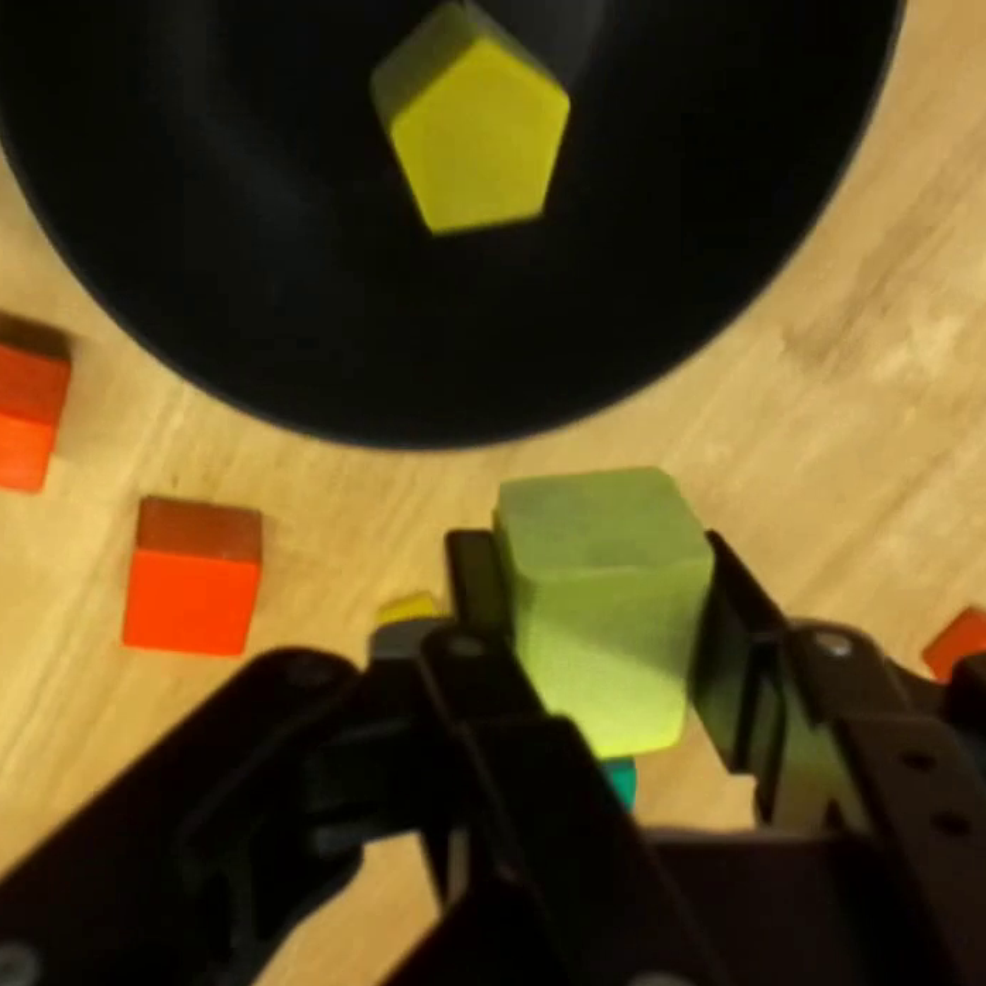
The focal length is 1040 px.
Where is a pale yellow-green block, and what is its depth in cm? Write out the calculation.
Location: (469, 101)
Opposite edges: (396, 152), (555, 82)
Apparent span = √((555 − 396)² + (152 − 82)²) = 174 px
True span ≈ 3.4 cm
Distance = focal length × true span ÷ apparent span = 1040 × 3.4 ÷ 174 = 20.3 cm
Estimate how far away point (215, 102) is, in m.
0.247
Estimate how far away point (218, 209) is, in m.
0.249
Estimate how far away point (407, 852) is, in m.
0.434
